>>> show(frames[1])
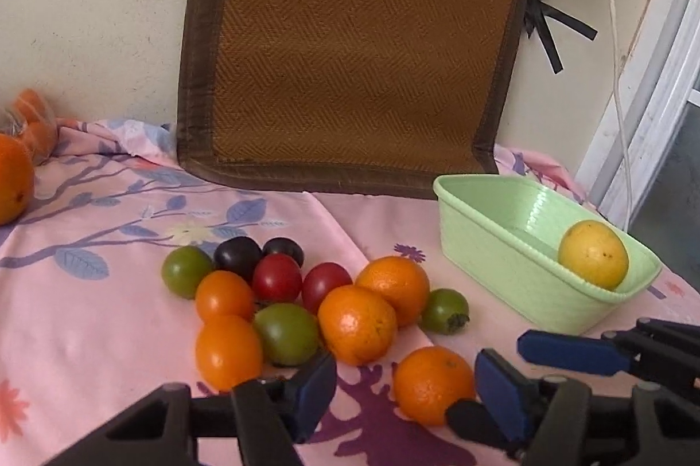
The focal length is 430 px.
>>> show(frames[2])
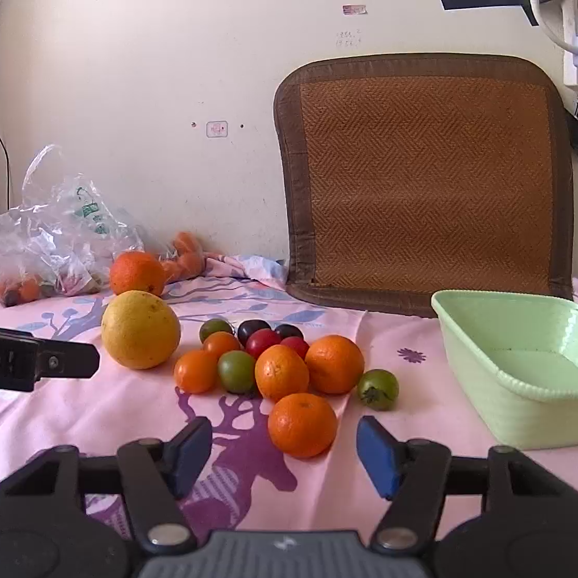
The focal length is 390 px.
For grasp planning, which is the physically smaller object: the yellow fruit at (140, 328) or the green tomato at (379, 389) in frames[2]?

The green tomato

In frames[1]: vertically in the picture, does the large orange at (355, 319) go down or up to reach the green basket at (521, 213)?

Up

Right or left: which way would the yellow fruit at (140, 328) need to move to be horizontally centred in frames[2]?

Right

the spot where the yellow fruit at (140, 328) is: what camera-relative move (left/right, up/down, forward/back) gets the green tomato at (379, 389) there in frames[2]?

Left 16.6 cm, up 3.9 cm, forward 3.5 cm

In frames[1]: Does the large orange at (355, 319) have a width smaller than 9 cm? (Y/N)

Y

